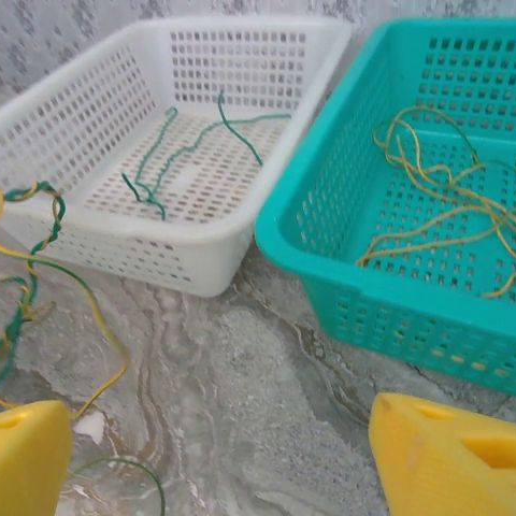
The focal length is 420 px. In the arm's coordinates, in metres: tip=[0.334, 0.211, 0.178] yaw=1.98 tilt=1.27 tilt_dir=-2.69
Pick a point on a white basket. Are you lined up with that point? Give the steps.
White basket: pixel (138, 253)
Where the gripper would land if lowered straight down: below the picture
Gap right in the picture ≈ -0.064 m
Gap up in the picture ≈ 0.167 m
Picture right, in the arm's axes = (cos(yaw), sin(yaw)) = (cos(1.98), sin(1.98)) = (-0.398, 0.917)
Picture up, in the arm's axes = (-sin(yaw), cos(yaw)) = (-0.917, -0.398)
Move = gap right × picture right + gap up × picture up = -0.064 × (-0.398, 0.917) + 0.167 × (-0.917, -0.398) = (-0.128, -0.125) m
Target = tip + move = (0.334, 0.211) + (-0.128, -0.125) = (0.206, 0.086) m
Length of the move = √((-0.128)² + (-0.125)²) = 0.179 m
Lined up (within 0.02 m)? 0.179 ≥ 0.02, so no
